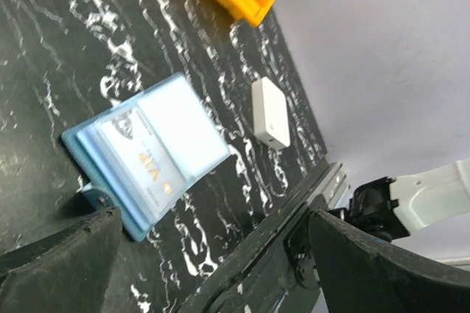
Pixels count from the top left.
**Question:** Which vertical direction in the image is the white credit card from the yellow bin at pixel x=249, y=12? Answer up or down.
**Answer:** Down

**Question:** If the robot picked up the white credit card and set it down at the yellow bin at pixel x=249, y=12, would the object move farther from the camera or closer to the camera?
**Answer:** Farther

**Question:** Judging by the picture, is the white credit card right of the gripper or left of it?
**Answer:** Left

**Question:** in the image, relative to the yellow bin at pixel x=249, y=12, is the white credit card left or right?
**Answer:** Left

